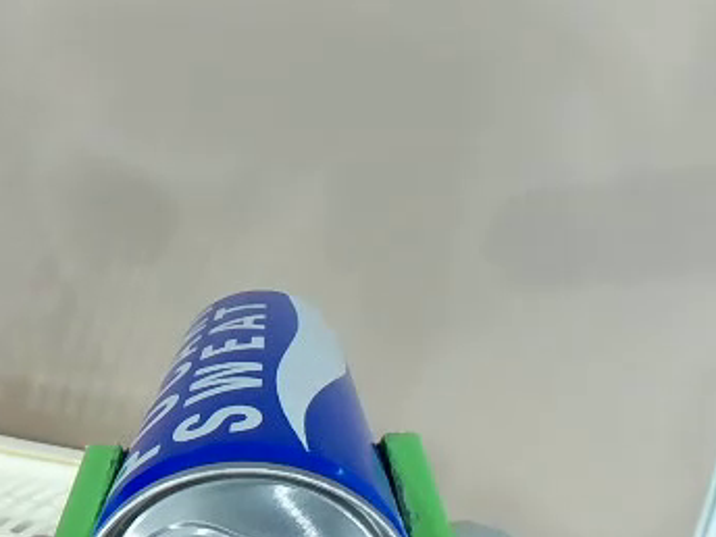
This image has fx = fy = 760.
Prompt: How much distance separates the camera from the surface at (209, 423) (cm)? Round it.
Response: Roughly 12 cm.

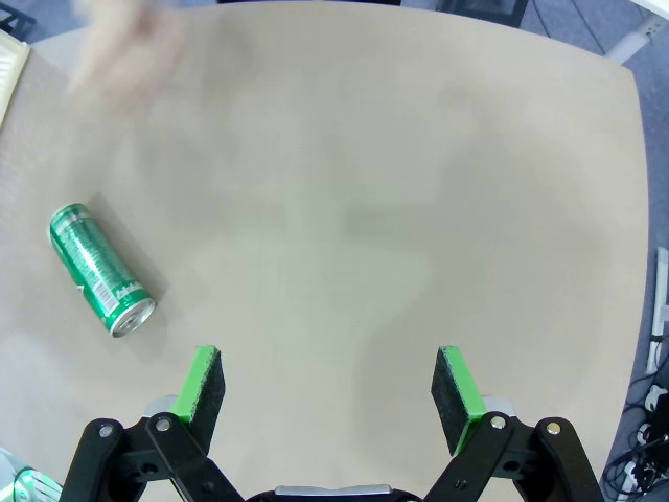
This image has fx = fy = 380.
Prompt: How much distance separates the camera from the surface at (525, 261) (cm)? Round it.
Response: Roughly 31 cm.

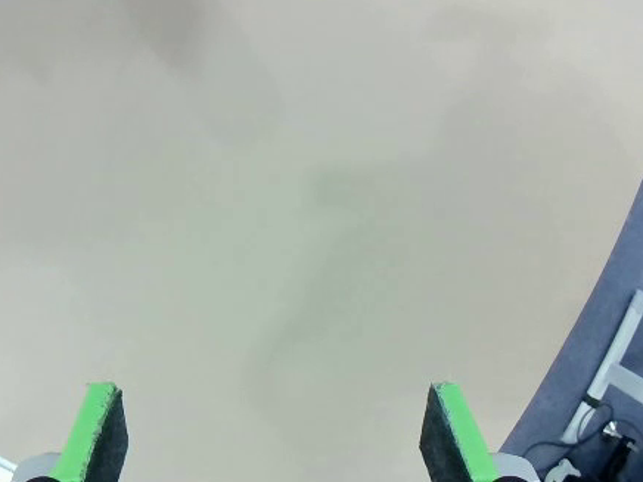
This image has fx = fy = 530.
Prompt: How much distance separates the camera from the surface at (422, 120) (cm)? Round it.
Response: Roughly 36 cm.

